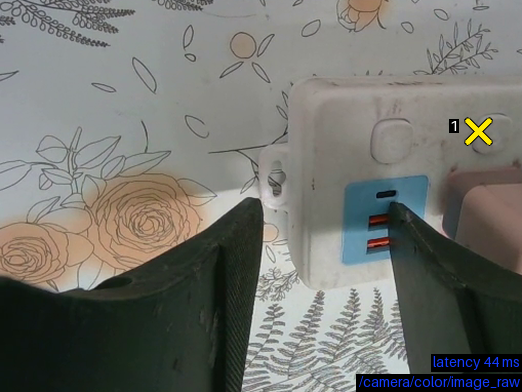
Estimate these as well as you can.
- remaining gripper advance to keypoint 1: 2.2 cm.
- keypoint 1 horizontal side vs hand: Right.
